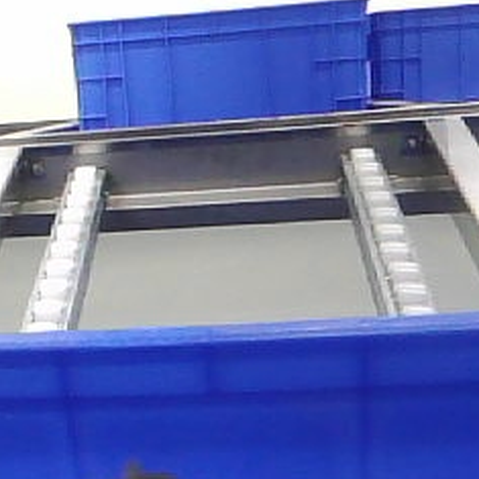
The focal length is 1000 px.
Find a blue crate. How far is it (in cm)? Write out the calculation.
Location: (268, 60)
Opposite edges: (75, 78), (366, 53)
Size in the image = √((366 − 75)² + (78 − 53)²) = 292 px
Physical size ≈ 40.3 cm
Distance from the camera = focal length × physical size ÷ size in the image = 1000 × 40.3 ÷ 292 = 138.0 cm
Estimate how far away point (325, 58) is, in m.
1.380
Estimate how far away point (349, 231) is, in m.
1.026
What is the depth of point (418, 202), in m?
1.030
